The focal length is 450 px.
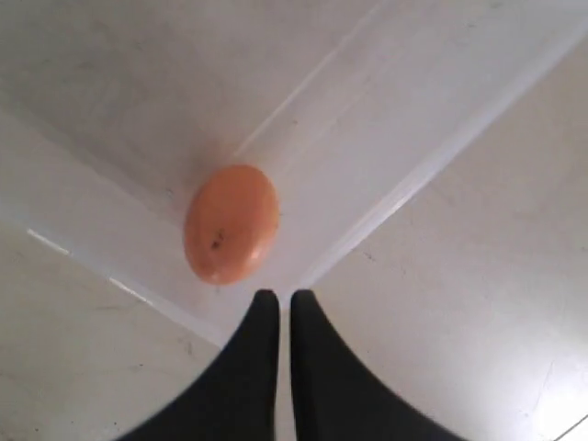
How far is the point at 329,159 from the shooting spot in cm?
24.1

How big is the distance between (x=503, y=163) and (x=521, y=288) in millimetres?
103

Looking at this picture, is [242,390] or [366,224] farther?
[366,224]

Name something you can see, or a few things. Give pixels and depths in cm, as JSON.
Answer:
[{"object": "egg", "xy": [231, 224], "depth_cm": 19.7}, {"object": "box wall", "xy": [413, 174], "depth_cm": 25.7}]

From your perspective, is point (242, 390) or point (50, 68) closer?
point (242, 390)

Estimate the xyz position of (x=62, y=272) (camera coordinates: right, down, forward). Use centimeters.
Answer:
(-11.5, 3.6, 23.0)

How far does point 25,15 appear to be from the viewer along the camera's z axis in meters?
0.18

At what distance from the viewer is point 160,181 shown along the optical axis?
22.3 centimetres

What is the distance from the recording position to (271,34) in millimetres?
207

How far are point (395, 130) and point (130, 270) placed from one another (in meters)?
0.16

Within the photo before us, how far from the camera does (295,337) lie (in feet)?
0.33

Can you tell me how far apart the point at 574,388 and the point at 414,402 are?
0.15 m

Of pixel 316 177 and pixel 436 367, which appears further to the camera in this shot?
pixel 436 367

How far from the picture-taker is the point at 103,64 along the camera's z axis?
195mm

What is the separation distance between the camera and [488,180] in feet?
0.89

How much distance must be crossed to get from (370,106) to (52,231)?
168 mm

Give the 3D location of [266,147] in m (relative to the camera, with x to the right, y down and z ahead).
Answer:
(-0.013, -0.027, 0.229)

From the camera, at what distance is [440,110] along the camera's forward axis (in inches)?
9.59
